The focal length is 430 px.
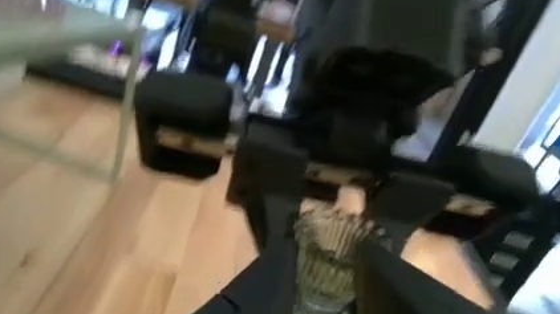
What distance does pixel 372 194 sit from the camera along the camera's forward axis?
213 millimetres

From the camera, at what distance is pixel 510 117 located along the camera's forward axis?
3.735 meters

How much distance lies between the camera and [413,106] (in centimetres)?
18.4

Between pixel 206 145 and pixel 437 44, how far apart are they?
10.7 cm

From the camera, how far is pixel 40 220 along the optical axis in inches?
13.39

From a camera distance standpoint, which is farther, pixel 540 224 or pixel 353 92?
pixel 540 224

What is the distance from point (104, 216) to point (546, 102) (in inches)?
162.79

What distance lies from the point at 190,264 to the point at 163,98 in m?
0.204

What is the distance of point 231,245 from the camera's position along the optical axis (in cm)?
39.0

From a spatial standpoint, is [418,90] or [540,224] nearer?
[418,90]

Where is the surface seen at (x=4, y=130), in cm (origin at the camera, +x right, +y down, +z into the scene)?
(-28.0, -2.7, 44.2)

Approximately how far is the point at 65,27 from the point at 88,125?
0.816 ft

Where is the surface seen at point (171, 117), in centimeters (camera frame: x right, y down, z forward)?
(-4.6, -1.7, 18.5)

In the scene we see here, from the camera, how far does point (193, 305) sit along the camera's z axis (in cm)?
31.0

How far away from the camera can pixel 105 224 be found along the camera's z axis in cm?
36.1

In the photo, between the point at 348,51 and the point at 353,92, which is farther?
the point at 353,92

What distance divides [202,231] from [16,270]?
153 millimetres

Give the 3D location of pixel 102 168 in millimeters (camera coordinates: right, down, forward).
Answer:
(-179, 13, 437)

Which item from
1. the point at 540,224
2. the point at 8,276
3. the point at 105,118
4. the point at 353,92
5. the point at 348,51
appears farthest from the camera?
the point at 540,224

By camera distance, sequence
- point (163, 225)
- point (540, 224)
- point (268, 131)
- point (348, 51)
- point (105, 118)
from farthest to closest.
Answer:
point (540, 224) → point (105, 118) → point (163, 225) → point (268, 131) → point (348, 51)

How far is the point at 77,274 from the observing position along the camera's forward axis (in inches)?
11.89

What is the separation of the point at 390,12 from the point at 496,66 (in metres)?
0.493

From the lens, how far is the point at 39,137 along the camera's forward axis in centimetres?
45.3
